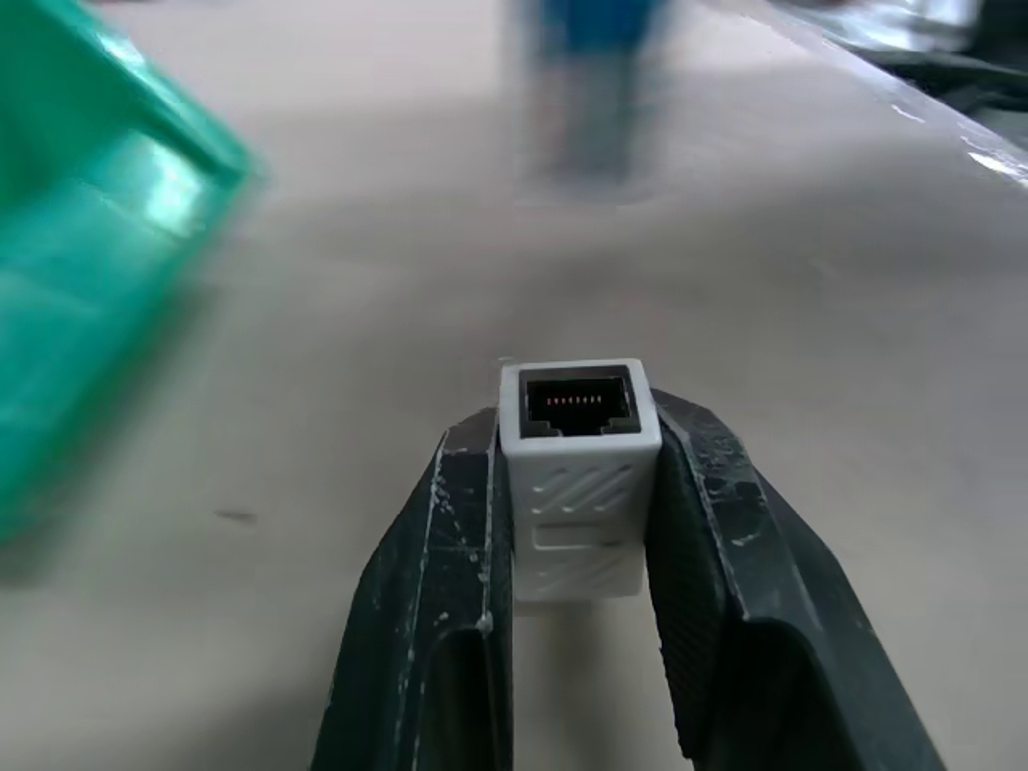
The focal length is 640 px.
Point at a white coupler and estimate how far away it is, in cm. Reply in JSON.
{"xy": [579, 442], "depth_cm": 8.0}
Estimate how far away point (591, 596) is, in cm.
9.5
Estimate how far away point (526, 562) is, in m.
0.091
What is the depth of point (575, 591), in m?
0.094
